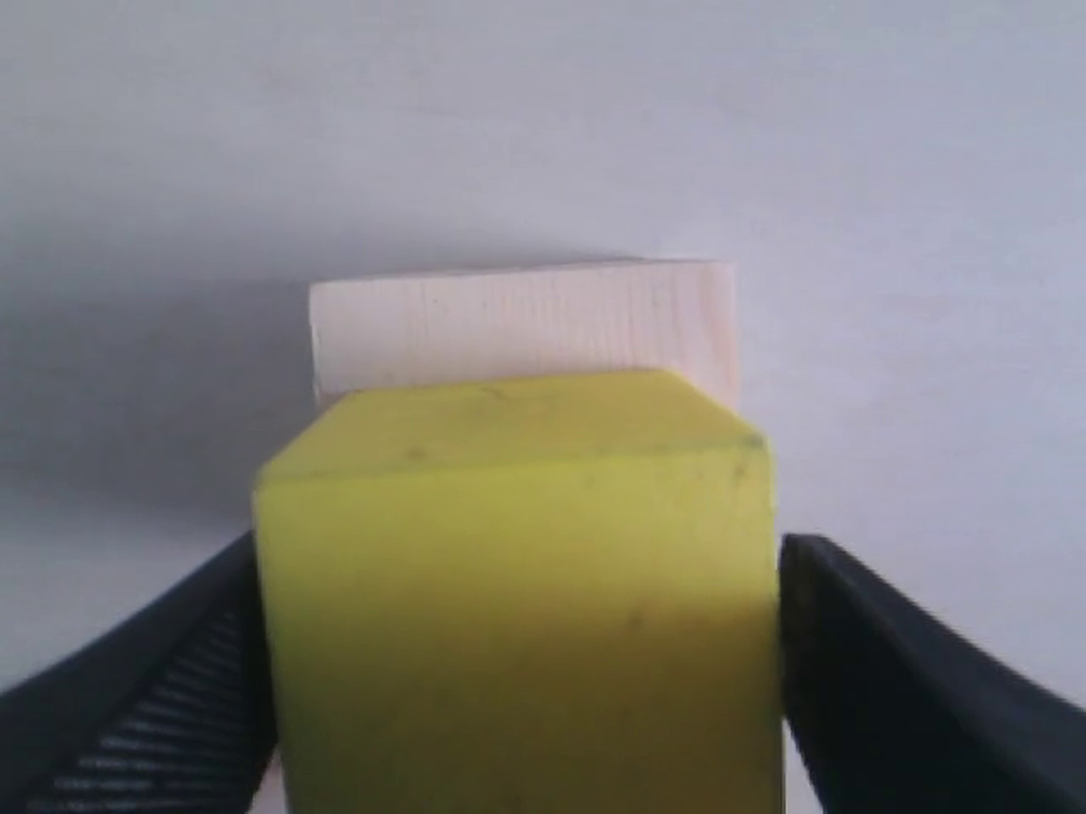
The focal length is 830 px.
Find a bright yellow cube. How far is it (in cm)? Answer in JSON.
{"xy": [518, 575], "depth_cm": 9.8}
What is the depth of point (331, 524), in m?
0.096
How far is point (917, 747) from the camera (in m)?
0.081
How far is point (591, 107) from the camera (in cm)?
22.7
